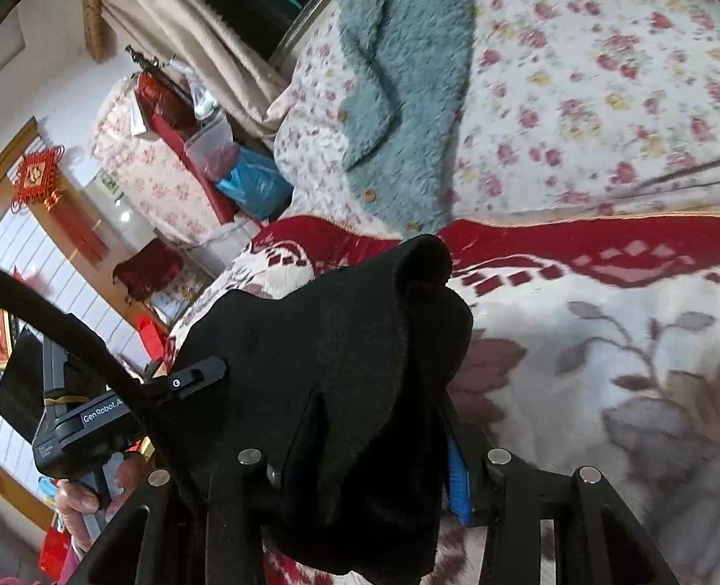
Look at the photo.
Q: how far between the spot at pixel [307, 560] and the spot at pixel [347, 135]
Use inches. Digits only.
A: 25.0
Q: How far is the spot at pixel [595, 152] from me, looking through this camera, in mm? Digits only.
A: 248
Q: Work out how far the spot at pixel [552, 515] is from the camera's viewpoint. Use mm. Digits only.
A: 57
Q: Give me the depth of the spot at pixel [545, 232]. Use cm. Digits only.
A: 31.9
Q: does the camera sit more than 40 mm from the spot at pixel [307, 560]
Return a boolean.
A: True
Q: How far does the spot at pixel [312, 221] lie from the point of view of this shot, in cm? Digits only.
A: 70.0
